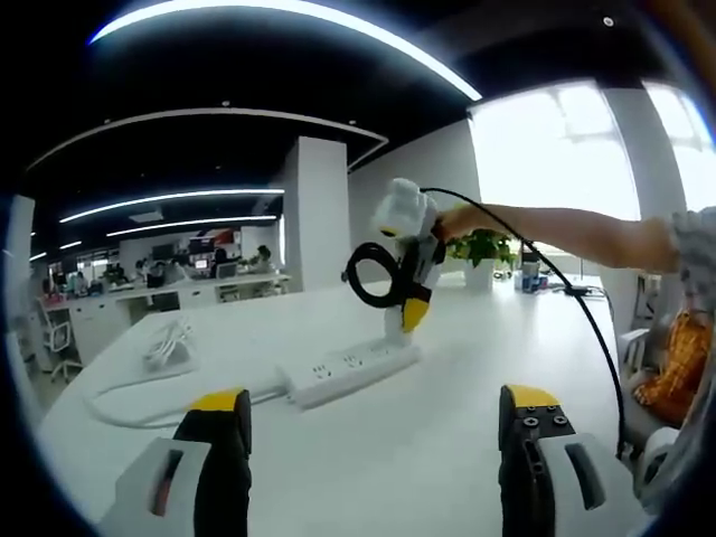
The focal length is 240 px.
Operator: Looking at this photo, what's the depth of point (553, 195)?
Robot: 64 in
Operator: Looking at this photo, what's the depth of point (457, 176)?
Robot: 95 in
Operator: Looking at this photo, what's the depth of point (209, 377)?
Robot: 11 in
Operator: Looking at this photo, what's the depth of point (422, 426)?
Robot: 8 in
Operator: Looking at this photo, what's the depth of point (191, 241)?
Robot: 158 in
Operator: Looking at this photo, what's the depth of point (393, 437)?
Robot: 7 in
